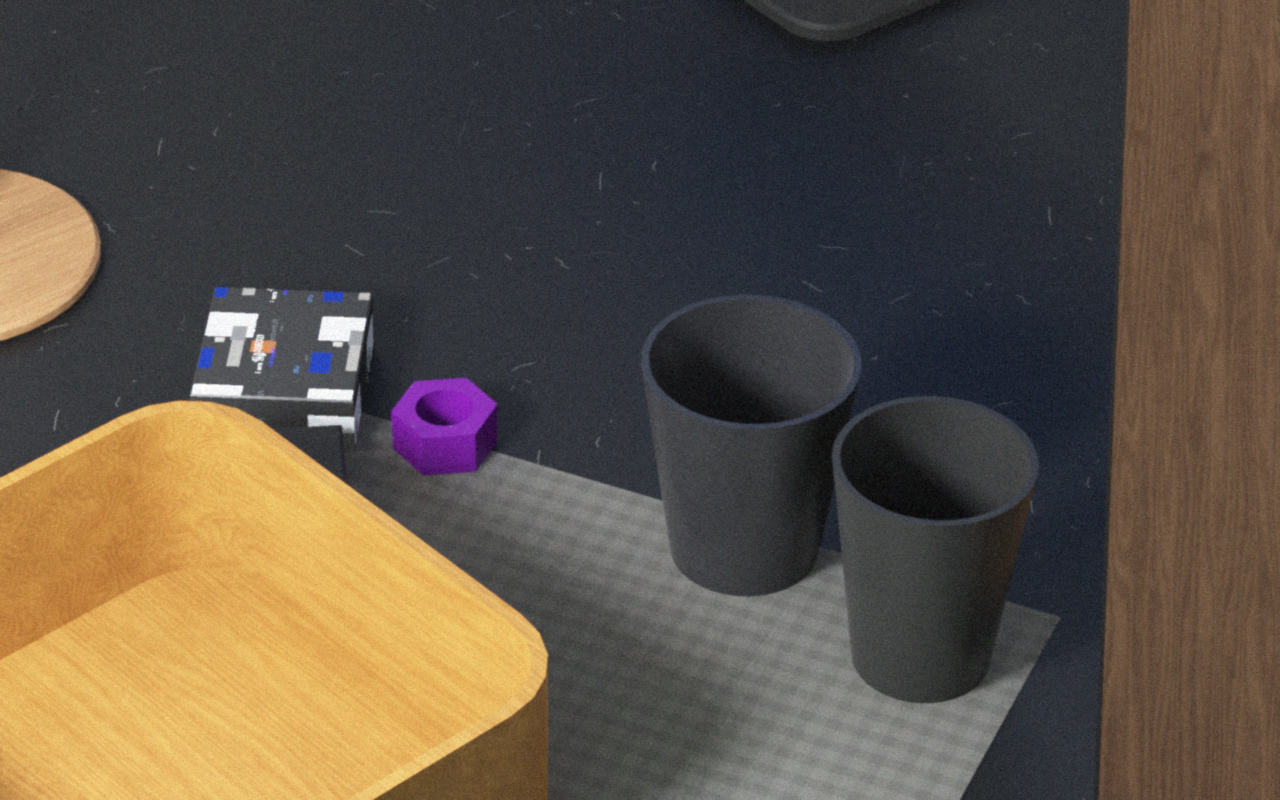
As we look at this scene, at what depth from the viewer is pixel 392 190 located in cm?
181.6

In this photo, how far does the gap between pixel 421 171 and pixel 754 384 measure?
0.28 metres

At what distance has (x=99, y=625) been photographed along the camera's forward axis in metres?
1.57

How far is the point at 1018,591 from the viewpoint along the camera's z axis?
159.9cm

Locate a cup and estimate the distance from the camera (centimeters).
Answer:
(924,568), 149.1 centimeters

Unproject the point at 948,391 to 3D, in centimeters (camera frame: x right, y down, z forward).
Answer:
(13.3, -0.4, 170.2)

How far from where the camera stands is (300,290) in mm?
1707

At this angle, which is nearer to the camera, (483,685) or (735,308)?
(483,685)

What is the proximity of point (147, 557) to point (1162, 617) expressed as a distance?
122.7cm

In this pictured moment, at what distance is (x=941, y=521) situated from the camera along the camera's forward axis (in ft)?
4.84

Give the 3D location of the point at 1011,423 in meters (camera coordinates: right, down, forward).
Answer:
(0.143, 0.009, 1.523)

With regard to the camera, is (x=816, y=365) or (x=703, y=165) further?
(x=703, y=165)

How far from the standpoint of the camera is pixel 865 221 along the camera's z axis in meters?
1.80

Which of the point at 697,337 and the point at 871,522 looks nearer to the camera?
the point at 871,522

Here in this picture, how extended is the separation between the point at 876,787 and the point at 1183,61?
179.9cm

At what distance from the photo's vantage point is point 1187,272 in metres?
2.99

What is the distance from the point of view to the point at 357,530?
151.0 cm

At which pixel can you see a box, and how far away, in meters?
[288,356], 1.670 meters

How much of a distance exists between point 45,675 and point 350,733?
0.12m
